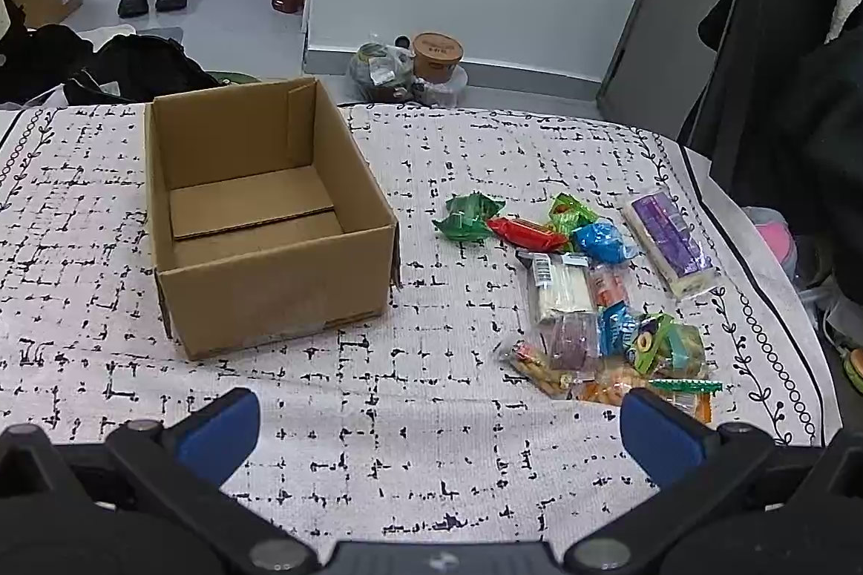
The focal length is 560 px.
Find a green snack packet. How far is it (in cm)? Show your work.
Location: (469, 212)
Endpoints: (457, 241), (477, 192)
Size in pixels = sqrt((477 - 457)**2 + (241 - 192)**2) = 53 px
True size ~ 4.5 cm
Depth = focal length * true size / size in pixels = 560 * 4.5 / 53 = 47.5 cm
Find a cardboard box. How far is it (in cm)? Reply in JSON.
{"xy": [271, 219], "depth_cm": 45.3}
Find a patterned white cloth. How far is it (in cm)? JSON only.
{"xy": [395, 426], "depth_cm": 34.2}
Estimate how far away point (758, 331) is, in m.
0.453
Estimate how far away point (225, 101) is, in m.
0.432
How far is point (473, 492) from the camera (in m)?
0.332
